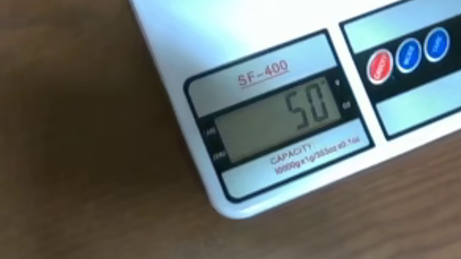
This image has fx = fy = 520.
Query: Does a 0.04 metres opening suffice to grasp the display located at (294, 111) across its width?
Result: yes
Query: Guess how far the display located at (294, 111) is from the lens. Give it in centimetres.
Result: 21.7
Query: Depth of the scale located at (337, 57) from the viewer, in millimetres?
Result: 221
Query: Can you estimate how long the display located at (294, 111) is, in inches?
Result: 2.0
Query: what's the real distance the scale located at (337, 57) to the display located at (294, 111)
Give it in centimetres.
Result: 3.0
